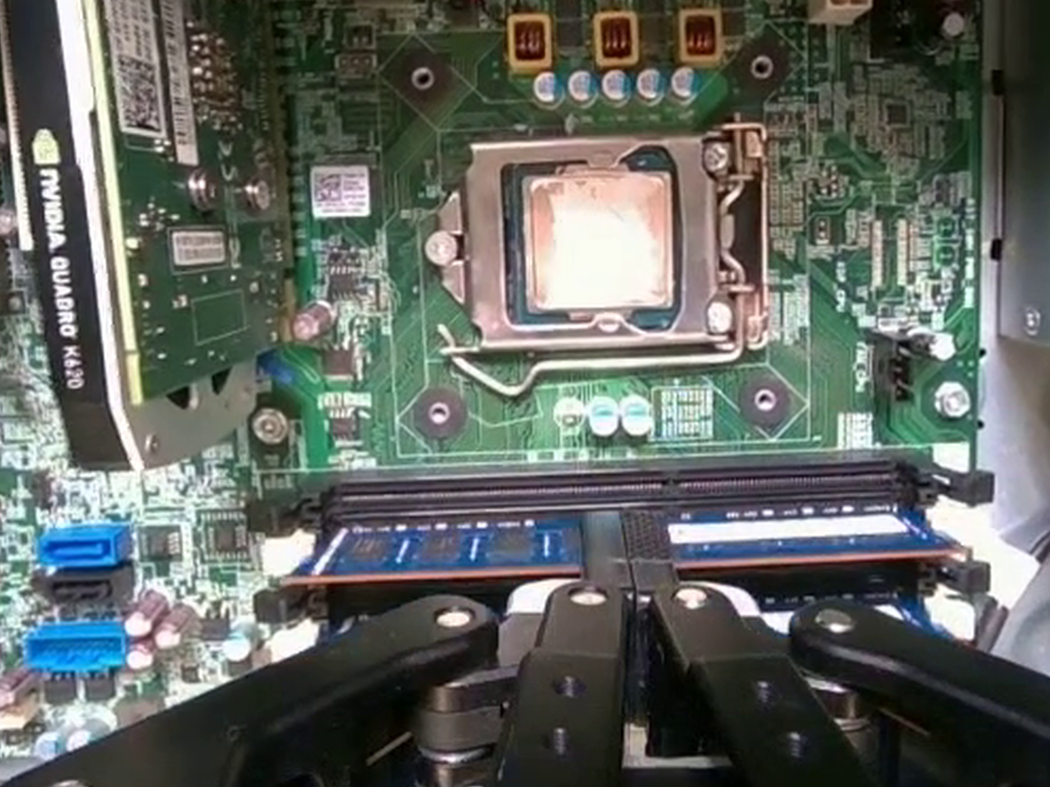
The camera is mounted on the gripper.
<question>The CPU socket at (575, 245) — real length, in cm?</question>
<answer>Estimated 7.4 centimetres.</answer>
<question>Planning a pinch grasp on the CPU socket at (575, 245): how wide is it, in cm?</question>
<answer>I'd say 5.1 centimetres.</answer>
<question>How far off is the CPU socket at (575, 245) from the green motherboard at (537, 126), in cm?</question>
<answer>Roughly 2.8 centimetres in a straight line.</answer>
